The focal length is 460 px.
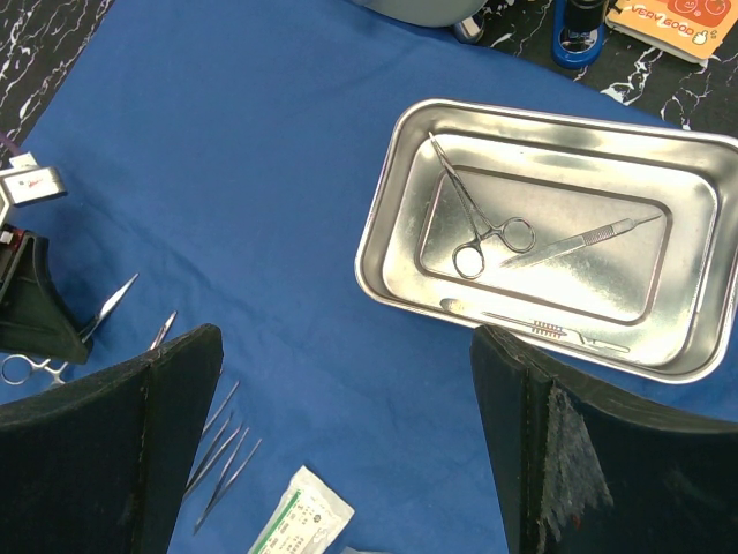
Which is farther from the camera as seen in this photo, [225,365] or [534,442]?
[225,365]

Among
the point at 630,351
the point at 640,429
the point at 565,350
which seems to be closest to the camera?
the point at 640,429

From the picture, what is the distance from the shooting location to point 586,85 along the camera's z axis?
34.8cm

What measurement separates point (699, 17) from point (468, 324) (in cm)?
28.4

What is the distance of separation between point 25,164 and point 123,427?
418 millimetres

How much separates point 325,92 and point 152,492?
38.6 centimetres

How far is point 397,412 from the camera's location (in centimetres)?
35.2

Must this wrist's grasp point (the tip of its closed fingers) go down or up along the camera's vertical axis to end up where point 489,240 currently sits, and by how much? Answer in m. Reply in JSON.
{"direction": "up", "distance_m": 0.048}

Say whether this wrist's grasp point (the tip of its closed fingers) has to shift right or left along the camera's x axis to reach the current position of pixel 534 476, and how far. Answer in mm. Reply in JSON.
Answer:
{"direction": "right", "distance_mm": 43}

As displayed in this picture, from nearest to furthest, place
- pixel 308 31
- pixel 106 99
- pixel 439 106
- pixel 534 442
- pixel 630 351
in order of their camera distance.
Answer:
pixel 534 442, pixel 630 351, pixel 439 106, pixel 308 31, pixel 106 99

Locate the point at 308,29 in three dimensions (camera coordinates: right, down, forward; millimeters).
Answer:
(-59, -240, 430)

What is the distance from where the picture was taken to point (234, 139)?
0.437 m

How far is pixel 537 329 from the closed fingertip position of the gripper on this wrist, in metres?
0.228

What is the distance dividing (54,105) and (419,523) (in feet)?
1.906

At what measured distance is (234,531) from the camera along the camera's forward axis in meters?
0.376

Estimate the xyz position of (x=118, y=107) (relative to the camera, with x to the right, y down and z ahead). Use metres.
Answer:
(-0.272, -0.187, 0.486)

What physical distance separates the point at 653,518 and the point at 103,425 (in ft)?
0.290

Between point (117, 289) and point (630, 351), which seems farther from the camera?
point (117, 289)

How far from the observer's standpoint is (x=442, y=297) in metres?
0.359

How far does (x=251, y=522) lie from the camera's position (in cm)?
37.3

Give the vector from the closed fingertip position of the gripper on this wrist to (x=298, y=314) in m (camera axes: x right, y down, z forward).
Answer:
(-0.053, 0.012, 0.240)

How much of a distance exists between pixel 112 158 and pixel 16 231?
0.135m

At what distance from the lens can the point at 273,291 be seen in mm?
399

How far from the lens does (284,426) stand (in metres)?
0.377

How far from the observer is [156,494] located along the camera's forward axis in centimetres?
10.0

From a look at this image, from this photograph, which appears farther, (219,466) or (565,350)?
(219,466)

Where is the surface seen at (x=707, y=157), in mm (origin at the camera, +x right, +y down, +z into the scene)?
(225, -82, 298)
